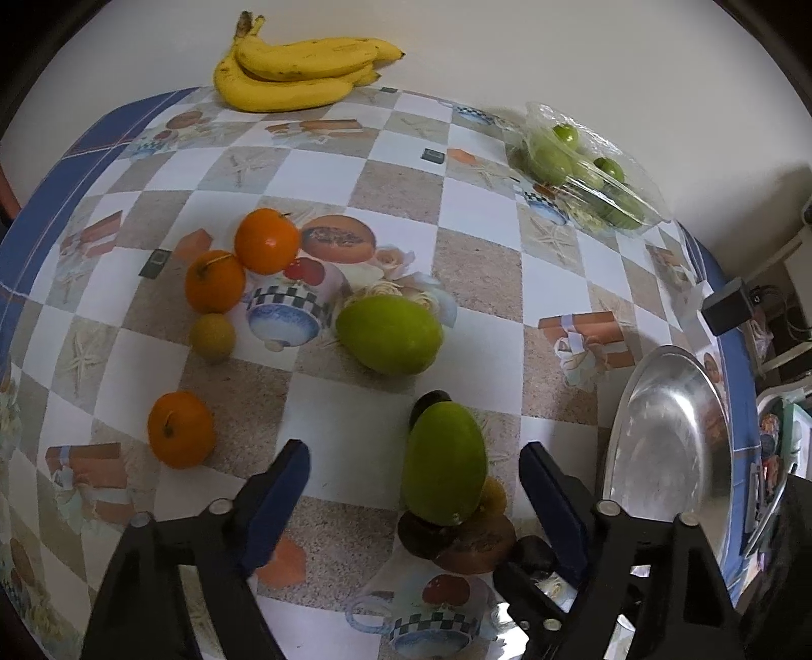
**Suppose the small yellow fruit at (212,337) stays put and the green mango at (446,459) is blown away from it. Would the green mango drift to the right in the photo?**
yes

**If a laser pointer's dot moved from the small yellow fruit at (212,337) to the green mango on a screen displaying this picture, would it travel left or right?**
right

